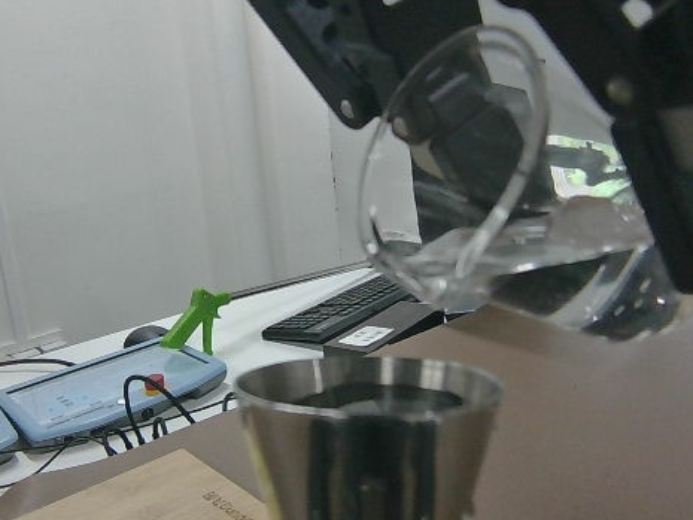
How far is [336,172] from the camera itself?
2441mm

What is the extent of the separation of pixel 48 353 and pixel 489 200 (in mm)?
1200

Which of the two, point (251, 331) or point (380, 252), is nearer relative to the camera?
point (380, 252)

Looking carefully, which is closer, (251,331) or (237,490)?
(237,490)

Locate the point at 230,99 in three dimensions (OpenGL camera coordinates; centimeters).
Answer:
(-43.6, 60.4, -258.4)

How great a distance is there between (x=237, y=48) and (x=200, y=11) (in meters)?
0.240

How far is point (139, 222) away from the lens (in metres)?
2.698

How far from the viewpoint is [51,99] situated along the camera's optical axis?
95.53 inches

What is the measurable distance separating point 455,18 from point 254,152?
2.493 meters

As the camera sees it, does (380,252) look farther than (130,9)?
No

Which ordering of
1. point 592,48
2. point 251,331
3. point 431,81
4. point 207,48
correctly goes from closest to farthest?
point 592,48 < point 431,81 < point 251,331 < point 207,48

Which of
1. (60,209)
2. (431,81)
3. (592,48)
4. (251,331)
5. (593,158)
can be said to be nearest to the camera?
(592,48)

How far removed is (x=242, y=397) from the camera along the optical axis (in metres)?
0.198

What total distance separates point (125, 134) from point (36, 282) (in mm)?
648

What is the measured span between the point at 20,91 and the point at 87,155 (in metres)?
0.317

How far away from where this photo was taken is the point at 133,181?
2.665m

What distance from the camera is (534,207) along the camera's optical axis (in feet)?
0.605

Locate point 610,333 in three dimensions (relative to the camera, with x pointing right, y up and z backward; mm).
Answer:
(79, -22, -212)

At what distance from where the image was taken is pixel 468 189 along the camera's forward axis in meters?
0.210

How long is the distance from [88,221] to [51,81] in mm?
518

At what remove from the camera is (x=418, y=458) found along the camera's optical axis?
0.164 meters

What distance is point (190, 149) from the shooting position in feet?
9.227

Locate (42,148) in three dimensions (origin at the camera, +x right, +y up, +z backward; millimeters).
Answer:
(-1084, 399, -2420)
